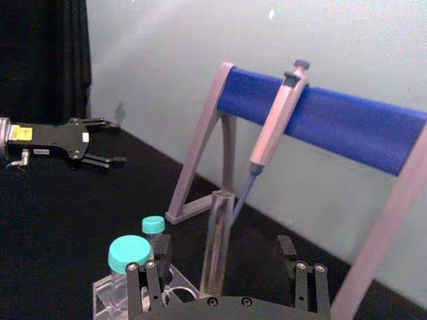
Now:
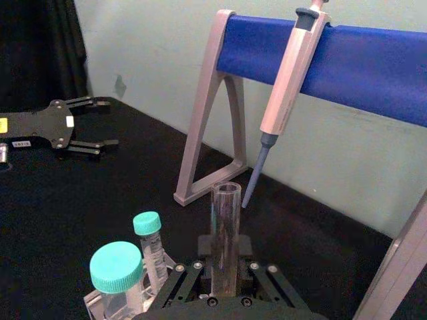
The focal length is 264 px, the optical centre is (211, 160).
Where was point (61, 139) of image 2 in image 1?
[77, 151]
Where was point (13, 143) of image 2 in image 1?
[34, 150]
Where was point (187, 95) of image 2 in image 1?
[184, 128]
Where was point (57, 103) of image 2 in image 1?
[75, 120]
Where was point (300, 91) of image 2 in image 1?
[284, 132]
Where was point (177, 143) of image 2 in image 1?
[171, 169]
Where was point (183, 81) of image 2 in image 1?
[181, 114]
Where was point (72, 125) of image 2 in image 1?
[87, 141]
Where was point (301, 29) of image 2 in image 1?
[287, 86]
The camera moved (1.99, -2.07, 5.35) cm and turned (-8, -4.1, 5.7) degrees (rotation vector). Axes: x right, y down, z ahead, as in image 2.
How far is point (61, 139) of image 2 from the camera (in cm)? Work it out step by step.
Same point in image 1: (77, 151)
Lens distortion: small
With the camera's turn undone = (77, 151) rotated by (8, 4.1, -5.7) degrees = (97, 127)
Disparity in x = 97 − 61 = 36 px
Pixels from centre = 97 − 211 = -114 px
Depth = (focal length × move right − pixels from centre × move ahead) / disparity = (264 × 1.99 − (-114) × 5.35) / 36 = (525.36 − (-609.9)) / 36 = 1135.26 / 36 = 31.5 cm
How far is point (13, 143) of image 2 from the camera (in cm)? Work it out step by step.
Same point in image 1: (34, 150)
Lens distortion: small
With the camera's turn undone = (34, 150) rotated by (8, 4.1, -5.7) degrees = (57, 130)
Disparity in x = 57 − 13 = 44 px
Pixels from centre = 57 − 211 = -154 px
Depth = (focal length × move right − pixels from centre × move ahead) / disparity = (264 × 1.99 − (-154) × 5.35) / 44 = (525.36 − (-823.9)) / 44 = 1349.26 / 44 = 30.7 cm
